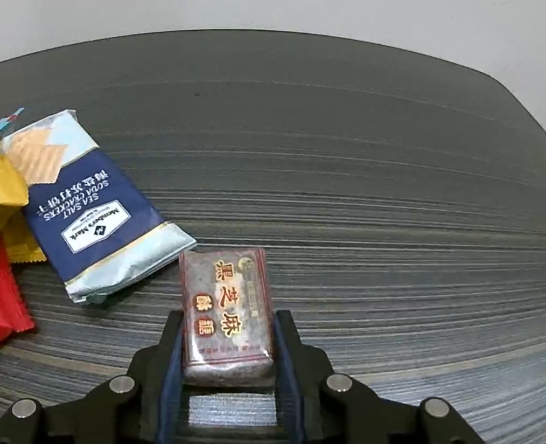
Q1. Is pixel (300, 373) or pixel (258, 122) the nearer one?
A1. Pixel (300, 373)

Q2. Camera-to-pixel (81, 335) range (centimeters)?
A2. 12.4 cm

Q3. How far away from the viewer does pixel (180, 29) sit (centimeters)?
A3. 36.1 cm

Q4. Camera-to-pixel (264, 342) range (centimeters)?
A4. 10.8 cm

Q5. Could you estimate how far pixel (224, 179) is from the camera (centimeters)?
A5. 19.2 cm

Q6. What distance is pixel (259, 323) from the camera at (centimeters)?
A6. 11.1 cm

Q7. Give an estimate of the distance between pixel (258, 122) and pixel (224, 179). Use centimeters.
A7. 6.4 cm

